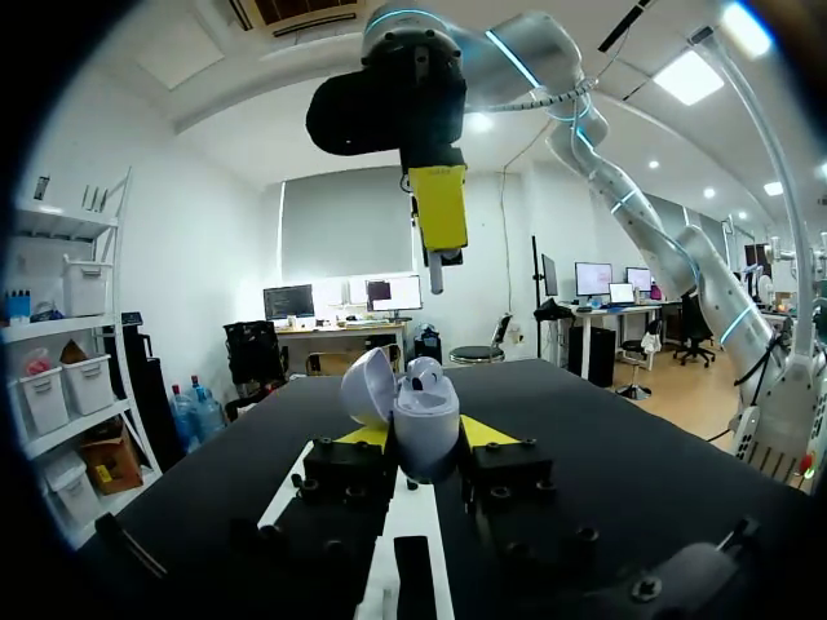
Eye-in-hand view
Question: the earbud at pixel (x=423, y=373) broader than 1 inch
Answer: no

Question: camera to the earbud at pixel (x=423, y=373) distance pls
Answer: I'd estimate 10.5 centimeters.

